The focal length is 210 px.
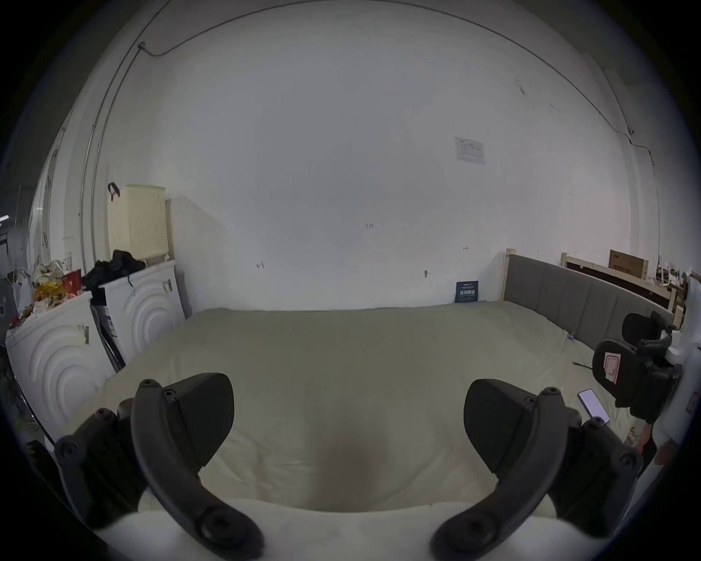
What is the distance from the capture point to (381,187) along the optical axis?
3.476 ft

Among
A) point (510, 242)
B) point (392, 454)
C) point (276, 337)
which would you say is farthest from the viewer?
point (510, 242)

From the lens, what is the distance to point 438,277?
1.190 m

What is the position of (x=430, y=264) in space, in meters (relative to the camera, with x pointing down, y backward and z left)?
(-0.099, -1.171, -0.471)

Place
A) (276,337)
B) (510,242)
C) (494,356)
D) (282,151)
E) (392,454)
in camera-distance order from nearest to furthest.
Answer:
(392,454) → (494,356) → (276,337) → (282,151) → (510,242)

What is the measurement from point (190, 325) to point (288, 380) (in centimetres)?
76.3

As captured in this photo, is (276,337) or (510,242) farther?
(510,242)

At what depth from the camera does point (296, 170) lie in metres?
1.021

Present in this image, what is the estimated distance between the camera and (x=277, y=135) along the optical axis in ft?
3.143

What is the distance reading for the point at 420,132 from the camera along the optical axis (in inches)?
38.38

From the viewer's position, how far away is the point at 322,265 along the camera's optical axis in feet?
3.780

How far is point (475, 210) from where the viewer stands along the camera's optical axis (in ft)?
3.593

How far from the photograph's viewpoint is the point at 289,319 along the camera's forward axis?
1038mm

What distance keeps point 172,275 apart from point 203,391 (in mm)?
1404

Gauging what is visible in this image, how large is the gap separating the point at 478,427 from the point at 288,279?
118.1cm

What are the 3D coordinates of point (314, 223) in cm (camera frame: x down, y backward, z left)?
(-32.0, -109.7, 20.4)

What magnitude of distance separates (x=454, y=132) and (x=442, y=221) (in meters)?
0.604

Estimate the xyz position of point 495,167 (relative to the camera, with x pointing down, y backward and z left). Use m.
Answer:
(-0.764, -1.021, -0.964)

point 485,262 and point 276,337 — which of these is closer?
point 276,337

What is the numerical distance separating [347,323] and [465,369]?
0.569 meters

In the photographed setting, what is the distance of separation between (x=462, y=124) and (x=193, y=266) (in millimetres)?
1993

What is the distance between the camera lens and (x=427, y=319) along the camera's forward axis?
98.7 centimetres

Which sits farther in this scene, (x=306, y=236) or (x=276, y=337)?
(x=306, y=236)
